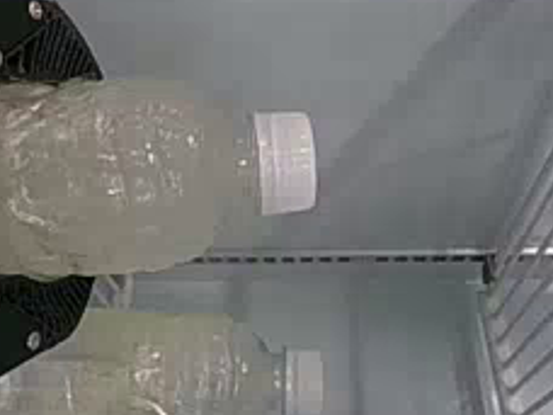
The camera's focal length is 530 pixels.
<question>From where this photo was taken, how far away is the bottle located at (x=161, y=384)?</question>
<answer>224 millimetres, roughly.</answer>
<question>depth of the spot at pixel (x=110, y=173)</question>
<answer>139 millimetres from the camera.</answer>
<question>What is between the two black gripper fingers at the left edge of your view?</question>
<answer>A clear plastic bottle</answer>
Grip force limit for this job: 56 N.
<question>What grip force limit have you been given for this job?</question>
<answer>The grip force limit for this job is 56 N.</answer>
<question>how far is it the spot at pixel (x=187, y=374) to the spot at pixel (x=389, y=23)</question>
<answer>Around 174 millimetres.</answer>
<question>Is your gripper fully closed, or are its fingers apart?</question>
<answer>Its fingers are apart</answer>
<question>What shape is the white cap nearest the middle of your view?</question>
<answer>A short cylinder</answer>
